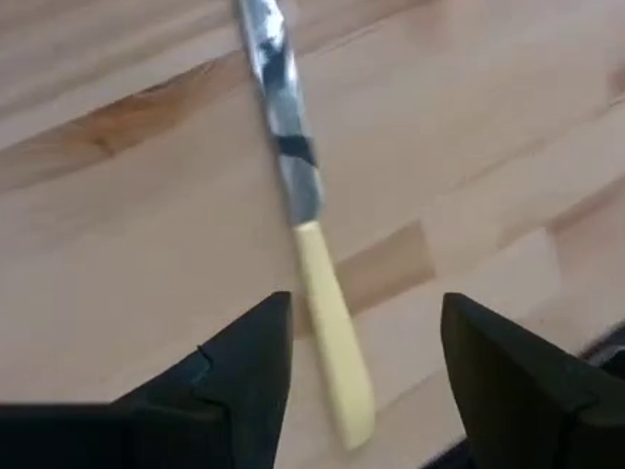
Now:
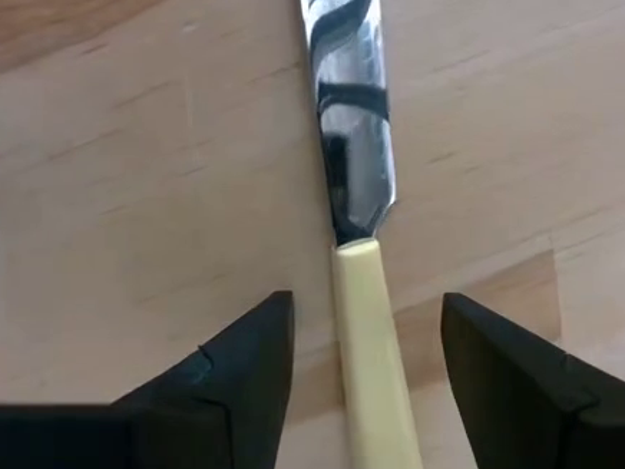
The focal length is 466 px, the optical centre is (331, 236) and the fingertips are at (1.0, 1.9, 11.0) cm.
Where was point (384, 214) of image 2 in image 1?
[320, 205]
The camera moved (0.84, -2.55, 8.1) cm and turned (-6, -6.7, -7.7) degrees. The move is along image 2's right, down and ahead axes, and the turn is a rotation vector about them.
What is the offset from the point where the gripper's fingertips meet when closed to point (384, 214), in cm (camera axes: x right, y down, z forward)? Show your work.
Match in image 1: (320, 205)
Lens distortion: small
With the camera's turn undone = (320, 205) rotated by (6, 6.7, 7.7) degrees = (382, 158)
Parallax in y = 158 - 214 = -56 px
Pixels from centre = 158 - 236 = -78 px
Depth = (focal length * move down - pixels from centre * move ahead) / parallax = (466 * (-2.55) - (-78) * 8.1) / (-56) = (-1188.3 - (-631.8)) / (-56) = -556.5 / (-56) = 9.9 cm
Right of the camera = (x - centre x) * depth / focal length = (384 - 331) * 9.9 / 466 = 1.1 cm
Down from the camera = (y - centre y) * depth / focal length = (214 - 236) * 9.9 / 466 = -0.5 cm
Offset = (right, down, depth) - fingertips = (1.1, -0.5, 9.9) - (1.0, 1.9, 11.0) = (0.1, -2.4, -1.1) cm
Would closing now pinch that exact spot? no
